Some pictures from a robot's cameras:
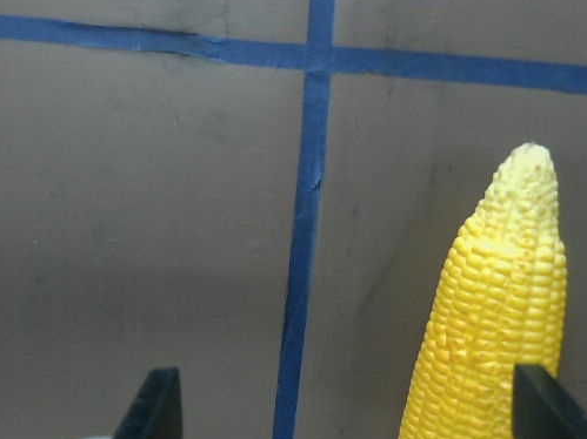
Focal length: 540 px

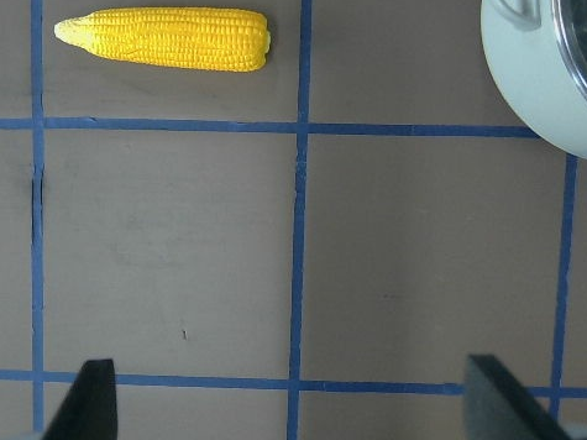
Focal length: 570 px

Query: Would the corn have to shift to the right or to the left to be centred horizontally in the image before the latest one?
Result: left
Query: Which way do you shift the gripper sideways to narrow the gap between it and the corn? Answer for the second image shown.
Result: left
